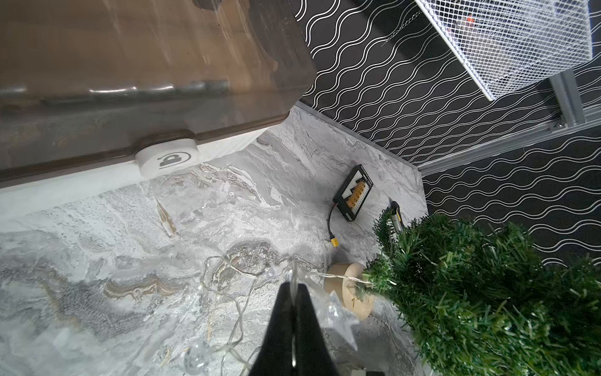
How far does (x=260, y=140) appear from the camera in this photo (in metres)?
0.42

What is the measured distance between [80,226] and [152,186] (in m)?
0.08

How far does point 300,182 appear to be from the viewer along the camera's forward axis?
0.46 metres

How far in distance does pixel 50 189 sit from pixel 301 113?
0.44m

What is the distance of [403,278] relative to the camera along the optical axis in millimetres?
315

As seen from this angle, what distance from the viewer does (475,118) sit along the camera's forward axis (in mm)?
624

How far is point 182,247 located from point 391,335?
508 mm

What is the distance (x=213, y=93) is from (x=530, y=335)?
348 millimetres

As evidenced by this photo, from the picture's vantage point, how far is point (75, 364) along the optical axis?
22.2cm

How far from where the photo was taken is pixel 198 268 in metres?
0.31

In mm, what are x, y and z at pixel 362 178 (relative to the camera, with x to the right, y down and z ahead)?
(164, -27, 569)

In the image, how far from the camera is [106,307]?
243mm

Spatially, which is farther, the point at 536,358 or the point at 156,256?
the point at 156,256

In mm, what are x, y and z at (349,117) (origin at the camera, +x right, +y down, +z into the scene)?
(143, -196, 617)

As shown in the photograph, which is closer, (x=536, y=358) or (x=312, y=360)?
(x=312, y=360)

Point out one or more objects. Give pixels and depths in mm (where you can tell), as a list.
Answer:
- worktop (96,261): 246 mm
- string lights (339,276)

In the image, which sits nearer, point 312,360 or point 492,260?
point 312,360

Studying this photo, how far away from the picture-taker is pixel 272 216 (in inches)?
15.76
